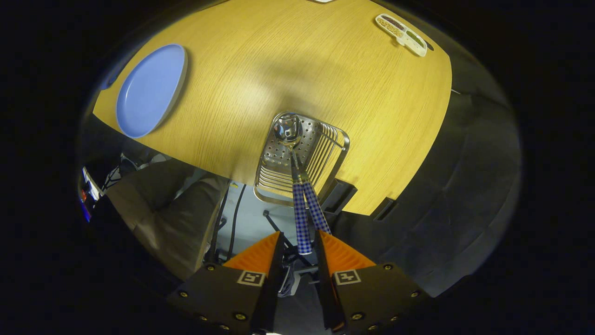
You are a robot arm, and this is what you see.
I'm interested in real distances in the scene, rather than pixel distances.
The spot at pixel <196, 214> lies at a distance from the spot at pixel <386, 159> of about 597 millimeters.
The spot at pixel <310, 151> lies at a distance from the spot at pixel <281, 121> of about 76 millimeters.
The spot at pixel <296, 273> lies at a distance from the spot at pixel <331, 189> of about 432 millimeters.
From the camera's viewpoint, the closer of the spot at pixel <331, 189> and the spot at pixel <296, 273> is the spot at pixel <331, 189>.
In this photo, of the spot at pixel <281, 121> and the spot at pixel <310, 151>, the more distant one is the spot at pixel <310, 151>.
